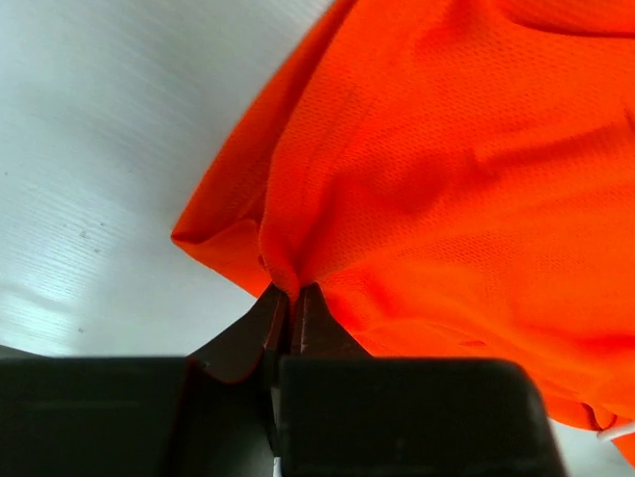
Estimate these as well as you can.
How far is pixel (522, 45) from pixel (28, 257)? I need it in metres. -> approx. 0.207 meters
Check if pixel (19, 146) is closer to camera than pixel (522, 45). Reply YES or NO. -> NO
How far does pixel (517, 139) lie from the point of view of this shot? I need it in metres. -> approx. 0.131 meters
